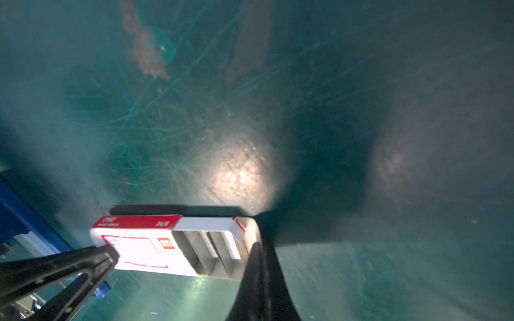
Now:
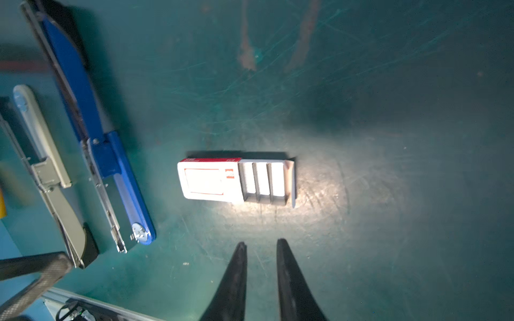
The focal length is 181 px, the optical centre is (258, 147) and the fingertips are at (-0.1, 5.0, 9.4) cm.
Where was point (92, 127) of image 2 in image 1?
out of view
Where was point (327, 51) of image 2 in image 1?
[313, 31]
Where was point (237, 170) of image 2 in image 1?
[174, 239]
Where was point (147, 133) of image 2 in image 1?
[41, 180]
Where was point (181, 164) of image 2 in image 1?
[95, 230]
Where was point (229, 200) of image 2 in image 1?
[177, 273]
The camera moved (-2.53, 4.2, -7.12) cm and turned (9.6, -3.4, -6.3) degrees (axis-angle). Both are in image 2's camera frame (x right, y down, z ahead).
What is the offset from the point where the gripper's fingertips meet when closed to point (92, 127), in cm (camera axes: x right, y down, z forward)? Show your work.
Same point in image 1: out of view, so can't triangulate
Depth by eye ≈ 20.4 cm
Right of the camera ≈ -18.9 cm
Down from the camera ≈ -2.0 cm
From the fingertips = (right, down, depth) − fingertips = (-18.9, -2.0, 20.4) − (-0.1, 5.0, 9.4) = (-18.8, -7.0, 11.0) cm
Between the fingers? no
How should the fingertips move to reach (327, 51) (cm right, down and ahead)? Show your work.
Same point in image 1: (313, 31)
Lens distortion: small, but non-square pixels can throw off triangulation
Depth by eye ≈ 12.5 cm
Right of the camera ≈ 4.7 cm
Down from the camera ≈ -6.2 cm
From the fingertips = (right, down, depth) − fingertips = (4.7, -6.2, 12.5) − (-0.1, 5.0, 9.4) = (4.8, -11.2, 3.1) cm
Between the fingers? no
